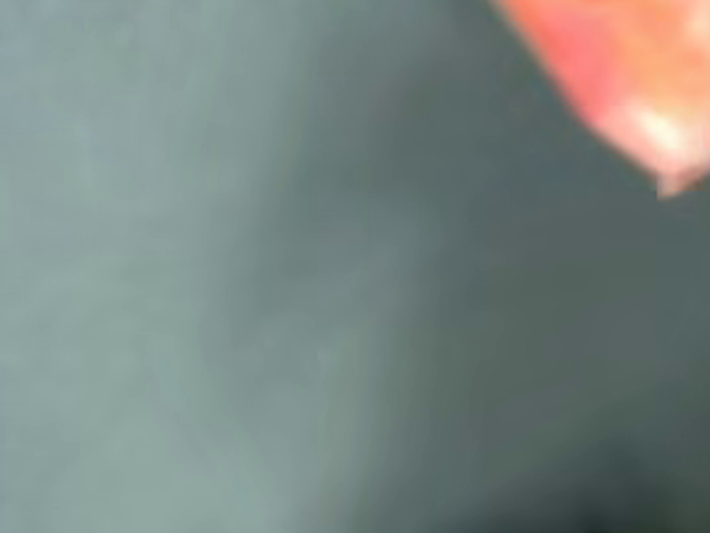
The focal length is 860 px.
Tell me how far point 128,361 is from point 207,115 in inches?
1.13

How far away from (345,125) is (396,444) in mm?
32

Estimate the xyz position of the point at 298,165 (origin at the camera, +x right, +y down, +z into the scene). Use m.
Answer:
(-0.005, -0.009, 0.079)

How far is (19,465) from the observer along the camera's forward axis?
10.3 centimetres

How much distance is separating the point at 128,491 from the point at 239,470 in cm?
1.4

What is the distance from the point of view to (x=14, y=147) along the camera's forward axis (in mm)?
86

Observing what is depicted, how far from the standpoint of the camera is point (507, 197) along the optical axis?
0.243 ft

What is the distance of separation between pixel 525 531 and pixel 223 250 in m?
0.042

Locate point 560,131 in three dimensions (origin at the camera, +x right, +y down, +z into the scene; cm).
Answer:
(1.7, -1.1, 7.1)

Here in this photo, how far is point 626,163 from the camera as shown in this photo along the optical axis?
0.230 ft

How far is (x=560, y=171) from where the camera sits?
0.236ft

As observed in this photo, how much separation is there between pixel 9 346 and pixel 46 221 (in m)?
0.016

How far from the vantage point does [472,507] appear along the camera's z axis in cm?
8.8

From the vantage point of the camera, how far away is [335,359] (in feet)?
0.280

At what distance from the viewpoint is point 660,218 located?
0.071 m

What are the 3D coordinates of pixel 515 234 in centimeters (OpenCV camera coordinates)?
(1.4, -0.3, 7.5)

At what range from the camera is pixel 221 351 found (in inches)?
3.50

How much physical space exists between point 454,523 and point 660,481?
22mm
